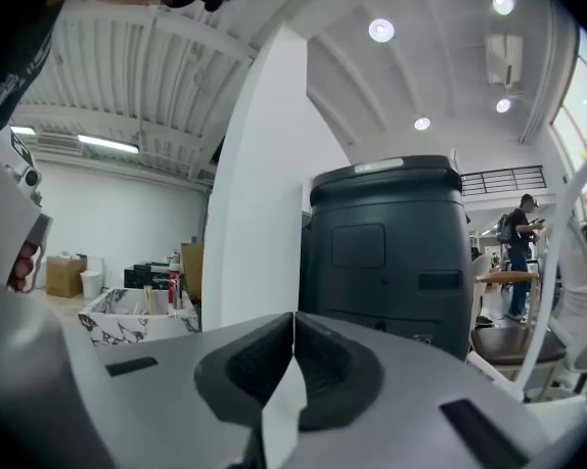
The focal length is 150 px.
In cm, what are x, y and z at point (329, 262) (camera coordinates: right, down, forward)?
(11.2, 8.5, 46.3)

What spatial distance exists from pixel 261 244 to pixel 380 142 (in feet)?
20.433

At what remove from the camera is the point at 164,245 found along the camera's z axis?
116.16 inches

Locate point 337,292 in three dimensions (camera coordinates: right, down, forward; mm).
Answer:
(130, 172, 428)

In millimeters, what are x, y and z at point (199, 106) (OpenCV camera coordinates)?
(-1254, -1703, 1534)

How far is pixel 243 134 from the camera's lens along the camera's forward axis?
1.178ft

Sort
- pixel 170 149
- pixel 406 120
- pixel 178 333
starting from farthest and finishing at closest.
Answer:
pixel 406 120
pixel 170 149
pixel 178 333

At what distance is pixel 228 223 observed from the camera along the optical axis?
32.7 centimetres

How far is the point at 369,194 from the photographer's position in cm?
41.5

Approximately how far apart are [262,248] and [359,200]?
1.016ft

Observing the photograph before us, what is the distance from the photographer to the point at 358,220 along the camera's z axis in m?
0.427

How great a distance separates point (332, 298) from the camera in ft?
1.423

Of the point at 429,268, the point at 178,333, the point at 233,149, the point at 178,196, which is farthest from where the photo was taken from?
the point at 178,196

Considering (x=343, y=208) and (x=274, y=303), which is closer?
(x=274, y=303)

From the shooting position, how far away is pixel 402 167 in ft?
1.067

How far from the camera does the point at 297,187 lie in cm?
49.2

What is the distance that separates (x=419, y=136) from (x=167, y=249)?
8.099 meters

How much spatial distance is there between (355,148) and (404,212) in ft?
19.879

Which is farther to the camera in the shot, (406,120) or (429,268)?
(406,120)

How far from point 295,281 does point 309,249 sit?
12.6 centimetres

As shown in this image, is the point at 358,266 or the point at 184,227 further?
the point at 184,227

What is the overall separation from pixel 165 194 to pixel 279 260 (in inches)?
161.80

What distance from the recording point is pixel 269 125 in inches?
16.57
